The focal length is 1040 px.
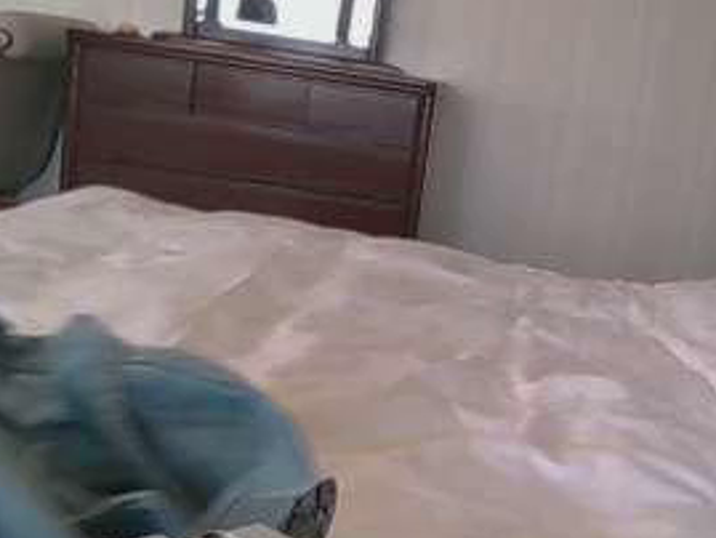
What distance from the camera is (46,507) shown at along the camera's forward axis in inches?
19.22

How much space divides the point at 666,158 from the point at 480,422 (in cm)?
301.0

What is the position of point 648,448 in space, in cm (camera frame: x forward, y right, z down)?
(95.2, 27.2, 16.9)

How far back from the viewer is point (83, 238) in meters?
1.610

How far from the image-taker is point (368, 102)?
339.7 cm

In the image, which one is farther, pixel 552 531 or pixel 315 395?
pixel 315 395

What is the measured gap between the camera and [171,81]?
3.454 m

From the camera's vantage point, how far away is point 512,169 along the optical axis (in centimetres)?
387.5

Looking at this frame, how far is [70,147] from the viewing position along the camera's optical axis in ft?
11.568

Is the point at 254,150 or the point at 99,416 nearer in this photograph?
the point at 99,416

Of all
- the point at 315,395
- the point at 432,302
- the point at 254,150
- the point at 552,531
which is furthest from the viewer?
the point at 254,150

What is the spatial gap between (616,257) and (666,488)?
3.103 m

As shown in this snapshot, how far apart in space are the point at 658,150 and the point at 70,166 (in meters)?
2.051

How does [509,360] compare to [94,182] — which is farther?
[94,182]

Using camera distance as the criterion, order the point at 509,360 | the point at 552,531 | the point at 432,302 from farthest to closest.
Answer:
1. the point at 432,302
2. the point at 509,360
3. the point at 552,531

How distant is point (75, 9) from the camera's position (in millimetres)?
3943

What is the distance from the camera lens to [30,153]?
12.421 ft

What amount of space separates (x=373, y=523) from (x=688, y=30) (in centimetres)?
332.0

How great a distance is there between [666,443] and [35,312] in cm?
69.2

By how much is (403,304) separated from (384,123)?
6.573 ft

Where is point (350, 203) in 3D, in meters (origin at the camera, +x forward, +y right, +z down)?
(3.455, -0.017, -0.215)

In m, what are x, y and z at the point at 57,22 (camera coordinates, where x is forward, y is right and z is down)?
(3.432, -0.920, -0.771)

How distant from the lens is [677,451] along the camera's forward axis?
949 millimetres
